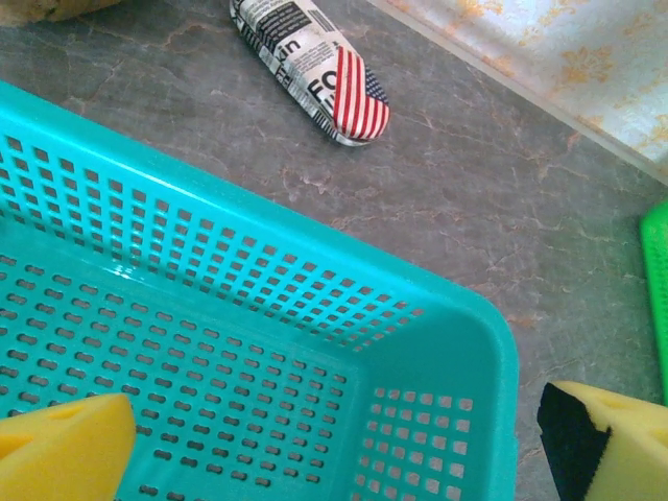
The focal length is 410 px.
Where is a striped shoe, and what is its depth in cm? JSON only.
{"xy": [314, 68], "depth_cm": 30.8}
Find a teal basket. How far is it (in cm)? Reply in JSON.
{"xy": [491, 346], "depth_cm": 20.7}
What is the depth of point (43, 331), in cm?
22.5
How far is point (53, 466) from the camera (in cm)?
7.0
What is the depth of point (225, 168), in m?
0.297
